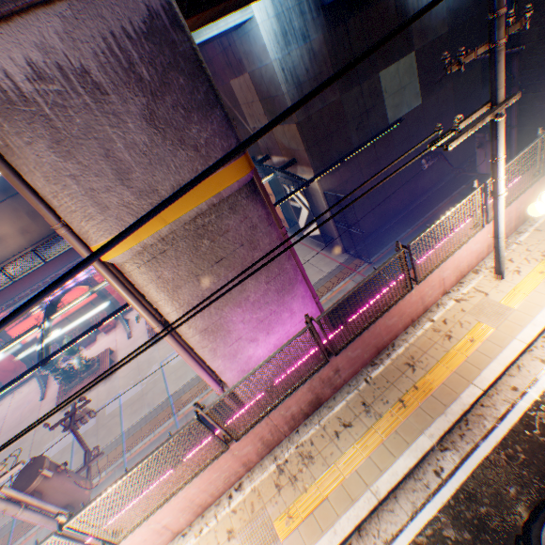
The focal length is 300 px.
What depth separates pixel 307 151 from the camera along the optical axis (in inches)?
656

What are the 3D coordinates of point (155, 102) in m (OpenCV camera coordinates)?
(-1.81, -2.65, 4.66)

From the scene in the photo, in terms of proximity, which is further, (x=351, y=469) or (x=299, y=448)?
(x=299, y=448)

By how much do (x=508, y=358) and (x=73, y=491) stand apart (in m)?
10.6

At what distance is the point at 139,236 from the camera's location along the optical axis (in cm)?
527

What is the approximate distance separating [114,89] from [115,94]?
6cm

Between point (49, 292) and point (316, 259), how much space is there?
20528mm

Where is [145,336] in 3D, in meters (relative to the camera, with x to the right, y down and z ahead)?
(-9.69, 4.88, 23.42)

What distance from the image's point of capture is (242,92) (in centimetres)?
1843

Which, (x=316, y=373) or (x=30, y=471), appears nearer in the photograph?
(x=316, y=373)

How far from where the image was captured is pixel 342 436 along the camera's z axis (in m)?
6.13

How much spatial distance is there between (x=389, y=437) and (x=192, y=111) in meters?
6.84

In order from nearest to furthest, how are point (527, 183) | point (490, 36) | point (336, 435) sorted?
point (490, 36) < point (336, 435) < point (527, 183)

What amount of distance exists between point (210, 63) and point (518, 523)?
24582 mm

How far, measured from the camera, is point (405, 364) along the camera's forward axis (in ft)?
21.9

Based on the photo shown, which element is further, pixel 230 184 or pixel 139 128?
pixel 230 184

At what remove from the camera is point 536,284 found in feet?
22.0

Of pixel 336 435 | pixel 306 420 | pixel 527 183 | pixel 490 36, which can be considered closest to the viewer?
pixel 490 36

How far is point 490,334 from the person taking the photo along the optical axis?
6.32 metres

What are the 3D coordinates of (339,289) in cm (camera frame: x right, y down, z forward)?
(411, 103, 1822)

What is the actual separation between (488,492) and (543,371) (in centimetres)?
251

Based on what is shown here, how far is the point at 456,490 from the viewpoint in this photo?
495 cm

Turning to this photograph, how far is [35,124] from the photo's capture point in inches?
163
